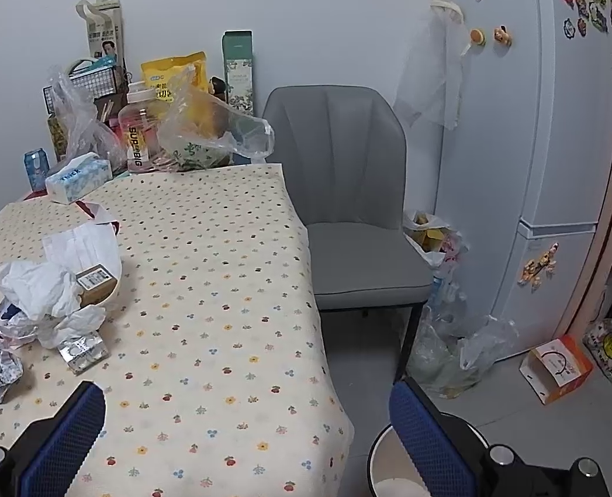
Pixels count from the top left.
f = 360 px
**Question:** I'd like the distance from the camera to point <301, 290>. In centimeters, please. Roughly is fine. Reply in plain English.
**Answer:** The distance from the camera to point <301, 290> is 40 cm.

**Question:** Depth estimate for point <6, 148>, please. In centimeters, please. Roughly is fine. Reply in plain English.
**Answer:** In camera coordinates, point <6, 148> has a depth of 100 cm.

**Question:** ok so point <199, 38> and point <194, 424>, which one is further away from the camera in this shot
Reply in plain English.
**Answer:** As for point <199, 38> and point <194, 424>, the farther away is point <199, 38>.

**Question:** What margin of depth does point <23, 77> have over point <426, 436> in centimeters? Roughly is fine. Reply in plain English.
**Answer:** The difference in camera distance, point <23, 77> minus point <426, 436>, is 82 cm.

**Question:** depth from camera for point <373, 138>
In centimeters, please. Roughly is fine. Reply in plain English.
**Answer:** The camera sees point <373, 138> at a depth of 114 cm.

**Question:** Determine the distance from point <426, 436> to point <23, 77>. In centimeters, please. Roughly is fine. Reply in plain English.
**Answer:** Between point <426, 436> and point <23, 77>, the distance is 150 cm.

